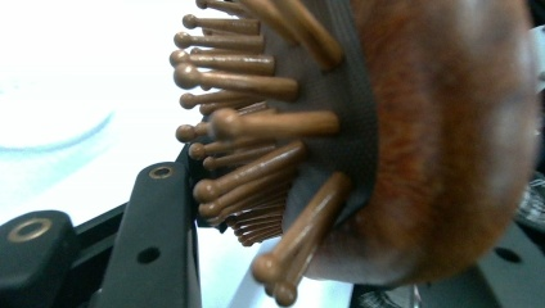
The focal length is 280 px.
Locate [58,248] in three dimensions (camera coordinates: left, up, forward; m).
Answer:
(0.046, -0.020, 0.059)

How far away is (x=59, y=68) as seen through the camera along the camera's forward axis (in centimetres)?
25.8

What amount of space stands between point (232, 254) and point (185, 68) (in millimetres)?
211

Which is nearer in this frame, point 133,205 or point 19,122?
point 133,205

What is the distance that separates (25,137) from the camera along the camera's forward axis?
206mm

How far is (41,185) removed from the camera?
19.9 centimetres

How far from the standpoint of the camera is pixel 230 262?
241mm

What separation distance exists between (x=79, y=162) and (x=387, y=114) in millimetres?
247

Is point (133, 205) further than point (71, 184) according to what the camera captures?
No

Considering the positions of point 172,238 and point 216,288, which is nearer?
point 172,238

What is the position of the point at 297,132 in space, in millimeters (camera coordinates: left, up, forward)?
(-5, 5, 61)

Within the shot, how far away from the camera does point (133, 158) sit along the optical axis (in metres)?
0.248

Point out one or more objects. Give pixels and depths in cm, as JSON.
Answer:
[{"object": "brush", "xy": [444, 140], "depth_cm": 4.2}]

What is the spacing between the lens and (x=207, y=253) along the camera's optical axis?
0.771 feet

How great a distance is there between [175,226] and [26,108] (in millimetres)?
240

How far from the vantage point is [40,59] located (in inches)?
9.95

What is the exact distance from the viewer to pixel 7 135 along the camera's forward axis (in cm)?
20.1

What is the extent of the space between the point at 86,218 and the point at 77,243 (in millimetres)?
163
